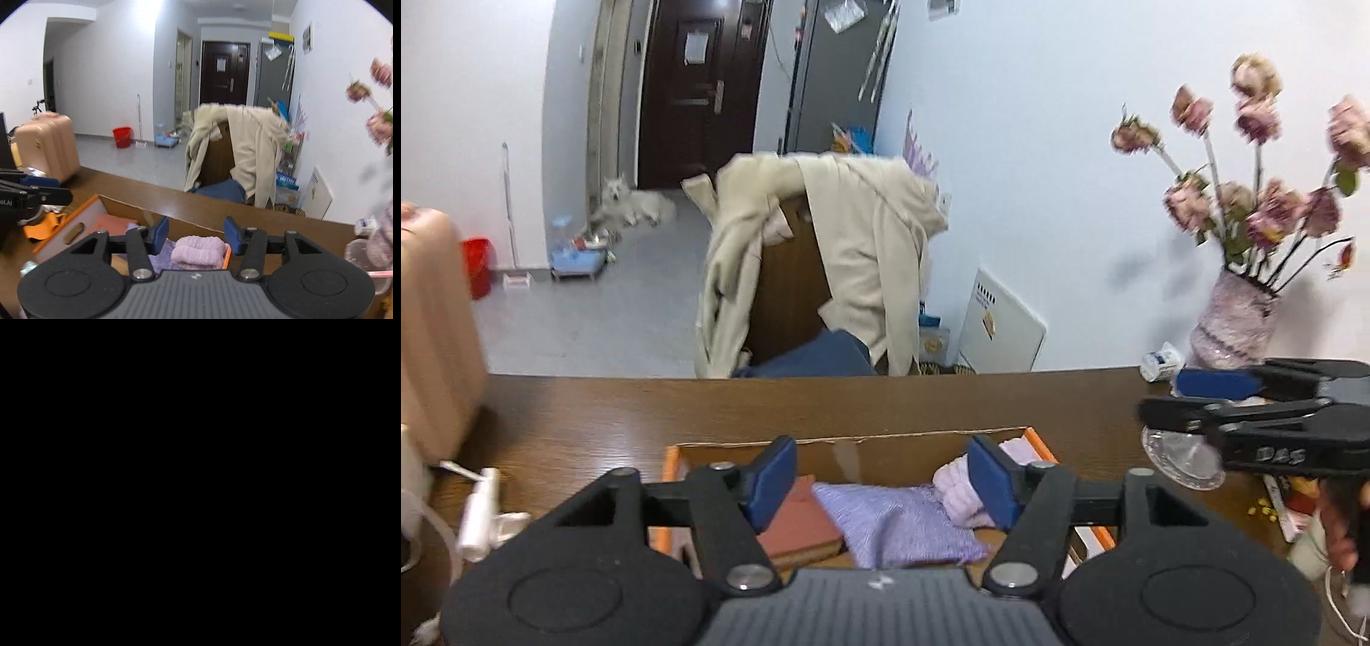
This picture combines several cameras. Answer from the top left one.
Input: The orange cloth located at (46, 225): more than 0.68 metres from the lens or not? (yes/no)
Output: No
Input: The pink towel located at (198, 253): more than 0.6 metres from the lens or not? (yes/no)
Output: No
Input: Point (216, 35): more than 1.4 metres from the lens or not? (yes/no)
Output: Yes
